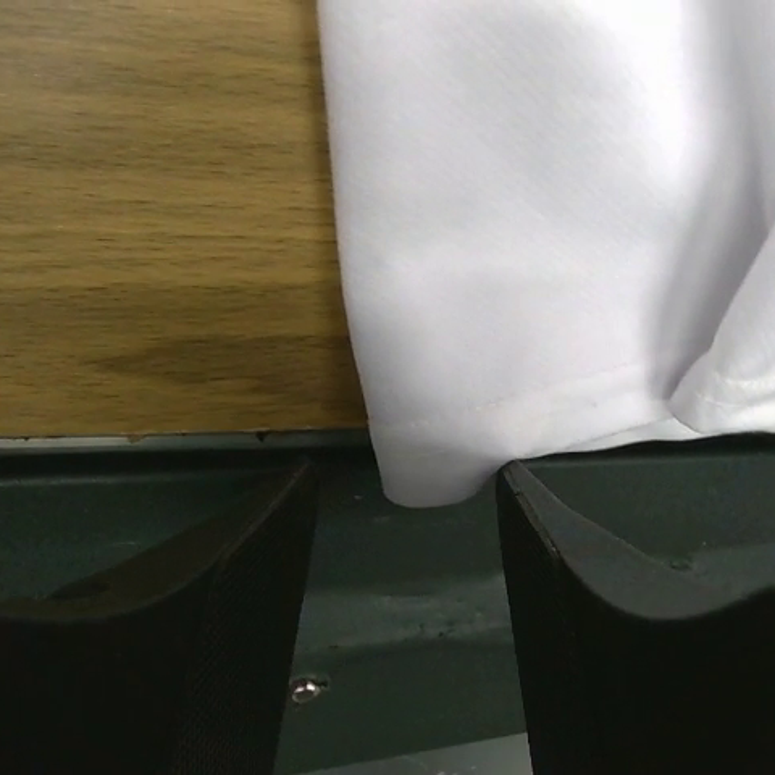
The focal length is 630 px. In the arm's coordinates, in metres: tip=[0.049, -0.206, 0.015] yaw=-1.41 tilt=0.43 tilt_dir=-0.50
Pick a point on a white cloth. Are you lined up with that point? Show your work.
White cloth: pixel (638, 218)
Going straight down, the gripper lands at: (399, 468)
Error right in the picture ~ 0.055 m
Error up in the picture ~ 0.055 m
Picture right, in the arm's axes = (cos(yaw), sin(yaw)) = (cos(-1.41), sin(-1.41)) = (0.160, -0.987)
Picture up, in the arm's axes = (-sin(yaw), cos(yaw)) = (0.987, 0.160)
Move = error right * picture right + error up * picture up = 0.055 * (0.160, -0.987) + 0.055 * (0.987, 0.160) = (0.063, -0.045) m
Goal = tip + move = (0.049, -0.206) + (0.063, -0.045) = (0.112, -0.251) m
Distance to move = sqrt(0.063**2 + (-0.045)**2) = 0.077 m
Lined up (within 0.02 m)? 0.077 >= 0.02, so no
